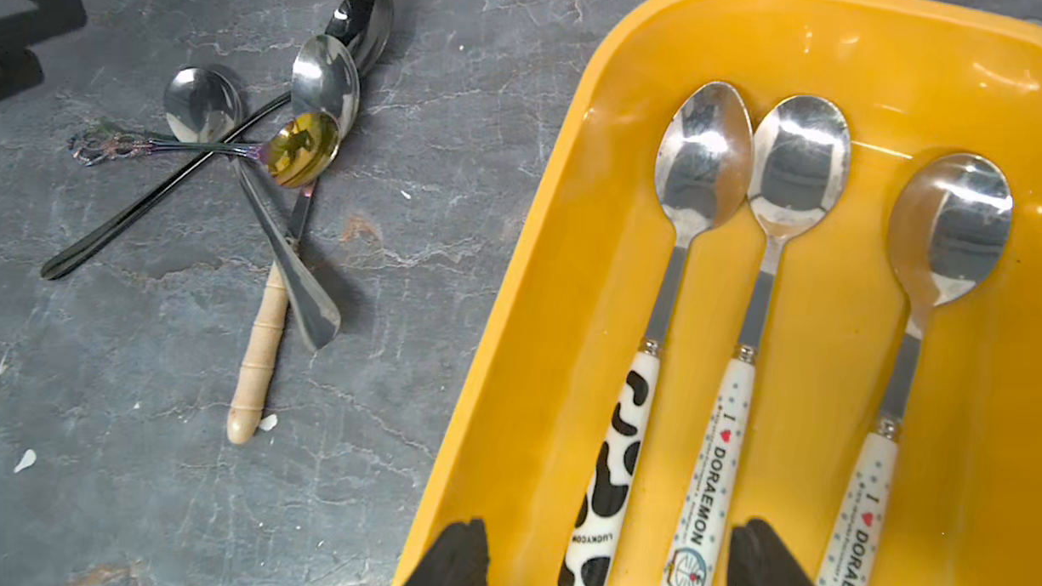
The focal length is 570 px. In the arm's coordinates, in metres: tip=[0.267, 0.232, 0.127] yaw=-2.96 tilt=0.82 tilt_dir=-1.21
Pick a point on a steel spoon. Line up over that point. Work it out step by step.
Steel spoon: pixel (800, 143)
Spot straight below the gripper: (669, 495)
Offset right in the image ≈ 0.053 m
Offset up in the image ≈ 0.112 m
Image right, in the arm's axes = (cos(yaw), sin(yaw)) = (cos(-2.96), sin(-2.96)) = (-0.984, -0.181)
Image up, in the arm's axes = (-sin(yaw), cos(yaw)) = (0.181, -0.984)
Move = offset right * image right + offset up * image up = 0.053 * (-0.984, -0.181) + 0.112 * (0.181, -0.984) = (-0.032, -0.120) m
Target = tip + move = (0.267, 0.232) + (-0.032, -0.120) = (0.235, 0.112) m
Distance to move = sqrt((-0.032)^2 + (-0.120)^2) = 0.124 m
Lined up before moving (within 0.02 m)? 0.124 >= 0.02, so no
